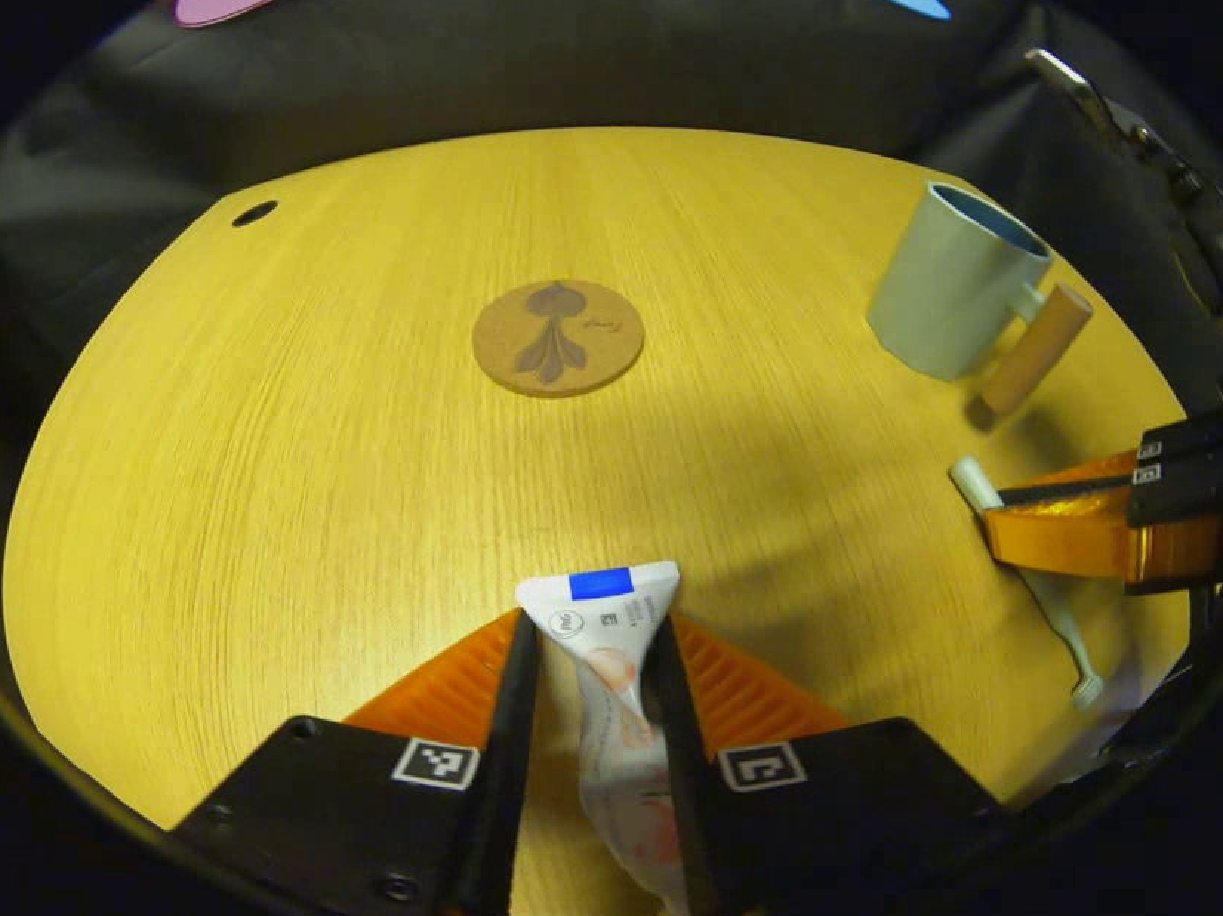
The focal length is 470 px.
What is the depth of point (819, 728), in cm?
7.5
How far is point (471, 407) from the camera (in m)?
0.182
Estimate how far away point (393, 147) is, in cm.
42.3
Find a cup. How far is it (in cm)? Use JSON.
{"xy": [972, 259], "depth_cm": 13.6}
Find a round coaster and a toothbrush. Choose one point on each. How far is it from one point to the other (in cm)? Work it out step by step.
Round coaster: pixel (557, 333), depth: about 19.9 cm
Toothbrush: pixel (972, 481), depth: about 14.8 cm
Difference in the image plane: about 18.4 cm
Depth difference = 19.9 - 14.8 = 5.1 cm
Total distance = sqrt(difference in the image plane^2 + depth difference^2) = sqrt(18.4^2 + 5.1^2) = 19.1 cm
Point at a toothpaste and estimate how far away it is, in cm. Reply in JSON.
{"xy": [595, 610], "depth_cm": 13.1}
